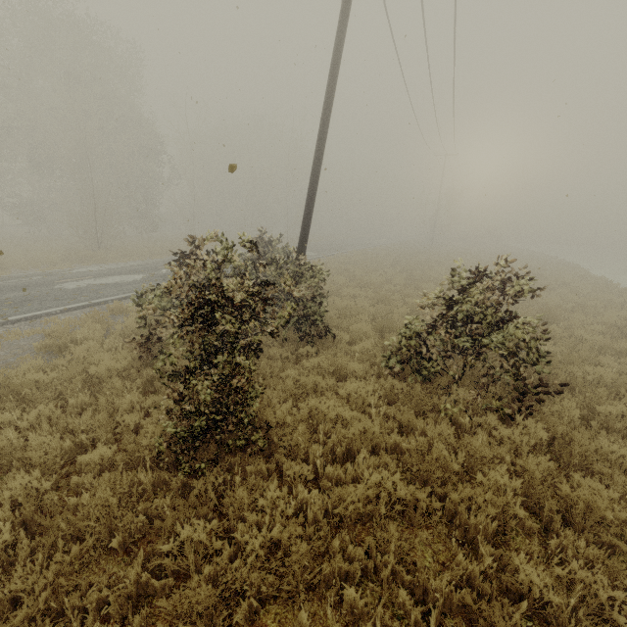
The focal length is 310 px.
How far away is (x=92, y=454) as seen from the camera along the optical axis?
14.2ft

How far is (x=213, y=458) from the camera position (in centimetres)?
441

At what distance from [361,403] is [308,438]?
1462 millimetres

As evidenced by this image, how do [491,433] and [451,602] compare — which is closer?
[451,602]

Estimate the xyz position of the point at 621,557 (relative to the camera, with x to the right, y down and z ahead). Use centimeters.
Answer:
(293, 233, 298)

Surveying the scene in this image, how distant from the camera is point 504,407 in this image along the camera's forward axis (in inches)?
241

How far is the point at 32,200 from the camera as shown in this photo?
87.2 ft

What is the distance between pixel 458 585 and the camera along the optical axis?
10.5 ft

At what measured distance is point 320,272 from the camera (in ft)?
28.6

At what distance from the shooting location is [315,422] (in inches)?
213

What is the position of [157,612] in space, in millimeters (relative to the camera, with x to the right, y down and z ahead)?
(-1493, 2860, 2996)

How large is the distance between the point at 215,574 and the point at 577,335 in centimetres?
1211

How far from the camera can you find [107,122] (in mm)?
24891

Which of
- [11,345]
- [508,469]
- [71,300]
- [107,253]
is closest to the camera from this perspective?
[508,469]

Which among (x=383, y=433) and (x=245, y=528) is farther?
(x=383, y=433)

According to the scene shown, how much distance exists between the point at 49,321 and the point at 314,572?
10.3 m

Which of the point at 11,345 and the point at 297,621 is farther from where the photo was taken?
the point at 11,345

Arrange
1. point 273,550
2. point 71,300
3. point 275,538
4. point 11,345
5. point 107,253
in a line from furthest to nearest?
point 107,253 > point 71,300 > point 11,345 > point 273,550 > point 275,538

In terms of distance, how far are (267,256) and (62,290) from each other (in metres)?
8.21

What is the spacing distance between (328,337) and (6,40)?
32.6m

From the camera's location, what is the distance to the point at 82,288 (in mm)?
12586
